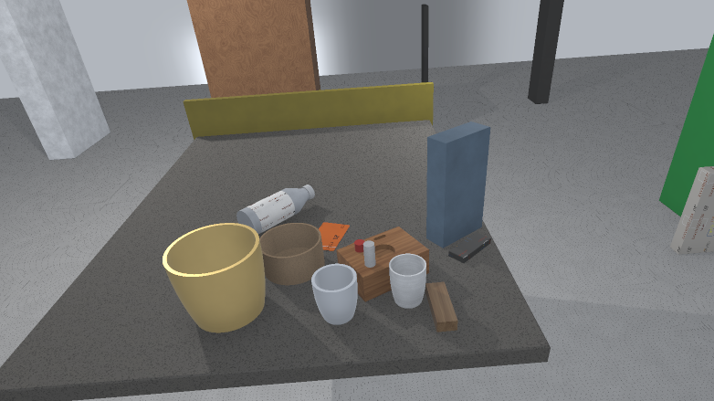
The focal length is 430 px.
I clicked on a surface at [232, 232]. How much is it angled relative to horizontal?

89 degrees

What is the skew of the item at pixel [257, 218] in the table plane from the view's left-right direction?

47 degrees

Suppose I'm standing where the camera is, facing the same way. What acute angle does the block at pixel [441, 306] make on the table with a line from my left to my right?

87 degrees

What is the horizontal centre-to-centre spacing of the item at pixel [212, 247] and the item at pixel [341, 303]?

6.4in

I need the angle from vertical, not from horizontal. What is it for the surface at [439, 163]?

0 degrees

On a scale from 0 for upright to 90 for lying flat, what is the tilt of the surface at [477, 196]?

0 degrees

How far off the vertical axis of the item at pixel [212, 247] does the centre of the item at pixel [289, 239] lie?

4.9in

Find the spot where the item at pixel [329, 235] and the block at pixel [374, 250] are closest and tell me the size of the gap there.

2.4in

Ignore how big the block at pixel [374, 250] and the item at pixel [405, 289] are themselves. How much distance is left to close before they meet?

0.2in

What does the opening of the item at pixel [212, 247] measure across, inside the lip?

4.5in

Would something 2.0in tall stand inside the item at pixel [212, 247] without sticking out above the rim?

yes

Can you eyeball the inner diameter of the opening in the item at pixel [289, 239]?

3.7in

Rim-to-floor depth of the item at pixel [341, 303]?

2.5in

